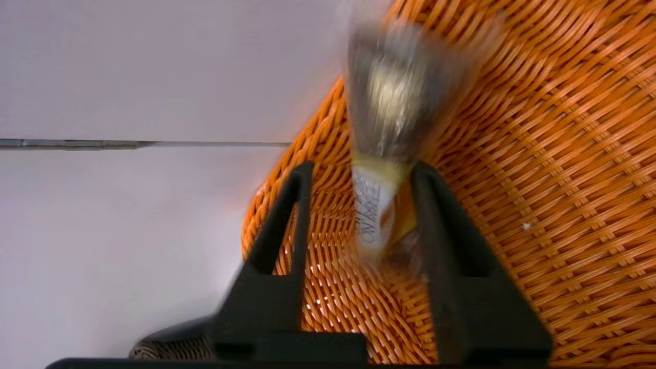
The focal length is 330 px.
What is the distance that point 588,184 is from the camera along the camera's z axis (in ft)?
0.520

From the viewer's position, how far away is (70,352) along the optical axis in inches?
12.79

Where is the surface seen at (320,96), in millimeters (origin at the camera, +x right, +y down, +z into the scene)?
(-5, -44, 162)

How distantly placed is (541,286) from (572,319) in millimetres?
19

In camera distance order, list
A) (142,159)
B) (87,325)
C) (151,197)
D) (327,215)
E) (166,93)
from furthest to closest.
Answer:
(87,325), (327,215), (151,197), (142,159), (166,93)

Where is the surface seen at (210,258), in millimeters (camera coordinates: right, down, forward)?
(-99, 59, 273)

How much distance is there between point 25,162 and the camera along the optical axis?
4.72 inches

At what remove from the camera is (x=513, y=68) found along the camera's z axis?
158 millimetres

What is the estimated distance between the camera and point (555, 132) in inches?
6.58

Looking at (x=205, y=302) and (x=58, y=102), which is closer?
(x=58, y=102)

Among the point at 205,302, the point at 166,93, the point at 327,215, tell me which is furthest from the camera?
the point at 205,302

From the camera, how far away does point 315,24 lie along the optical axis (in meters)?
0.126

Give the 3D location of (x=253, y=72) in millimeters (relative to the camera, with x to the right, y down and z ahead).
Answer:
(-31, -46, 133)

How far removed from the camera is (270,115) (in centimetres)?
15.8

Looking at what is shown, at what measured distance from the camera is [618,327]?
153 mm

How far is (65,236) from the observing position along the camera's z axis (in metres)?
0.168

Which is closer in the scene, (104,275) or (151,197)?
(151,197)

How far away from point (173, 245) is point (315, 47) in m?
0.167

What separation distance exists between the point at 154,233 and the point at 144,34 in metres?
0.137

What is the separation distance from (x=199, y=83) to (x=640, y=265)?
0.204m

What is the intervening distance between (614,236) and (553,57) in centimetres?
8.8

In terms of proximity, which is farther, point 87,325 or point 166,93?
point 87,325

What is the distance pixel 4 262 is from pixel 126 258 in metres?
0.058
